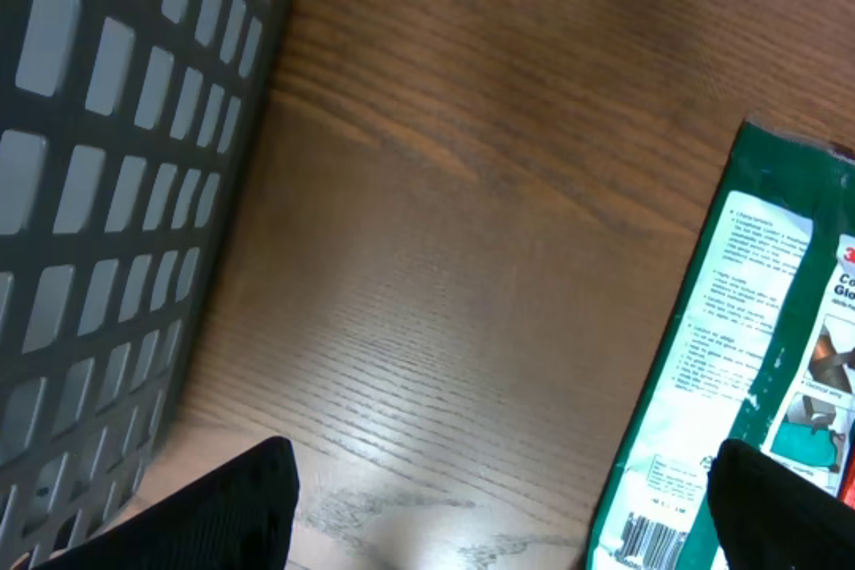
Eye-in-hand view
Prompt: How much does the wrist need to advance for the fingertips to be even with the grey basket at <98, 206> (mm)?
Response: 82

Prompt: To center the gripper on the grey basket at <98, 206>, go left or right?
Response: left

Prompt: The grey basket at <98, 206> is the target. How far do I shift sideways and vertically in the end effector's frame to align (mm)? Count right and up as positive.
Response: -124, 24

